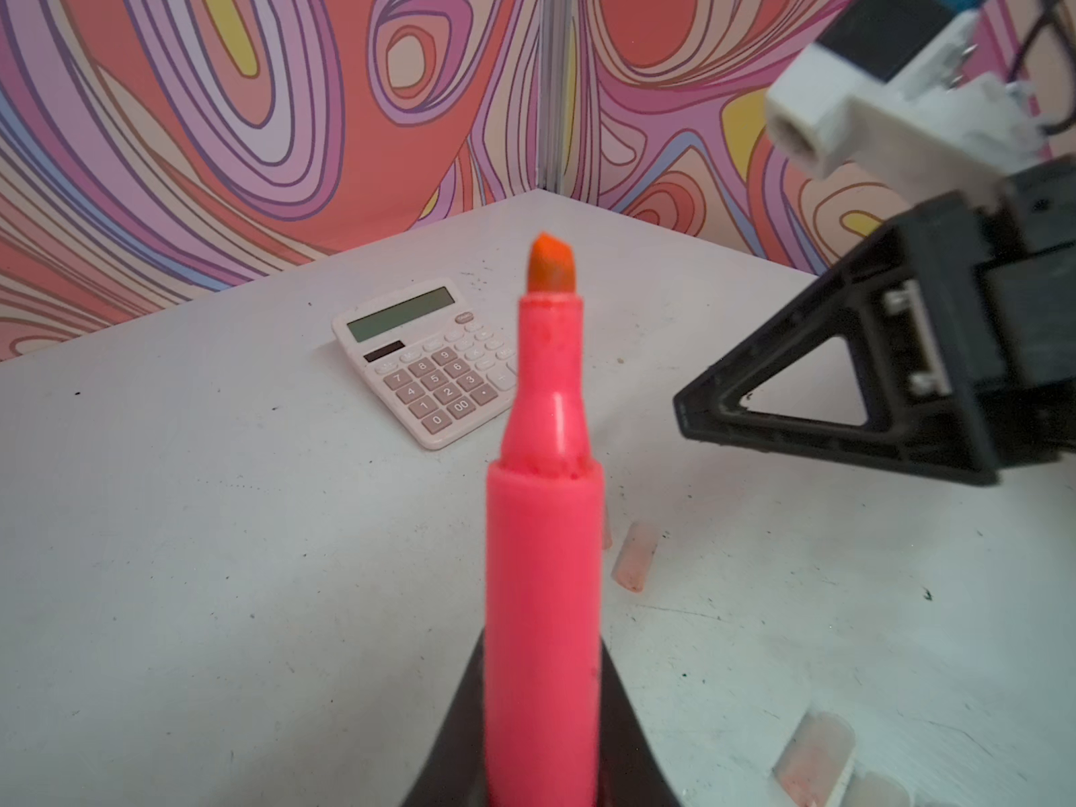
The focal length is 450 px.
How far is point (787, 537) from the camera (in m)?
0.278
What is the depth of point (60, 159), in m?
0.393
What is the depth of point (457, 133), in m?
0.666
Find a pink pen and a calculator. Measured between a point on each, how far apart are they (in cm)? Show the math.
Pink pen: at (547, 475), depth ≈ 5.8 cm
Calculator: at (431, 354), depth ≈ 36.7 cm
Offset across the image ≈ 9.6 cm
Depth offset = 36.7 − 5.8 = 30.9 cm
Distance = √(offset across the image² + depth offset²) = √(9.6² + 30.9²) = 32.4 cm
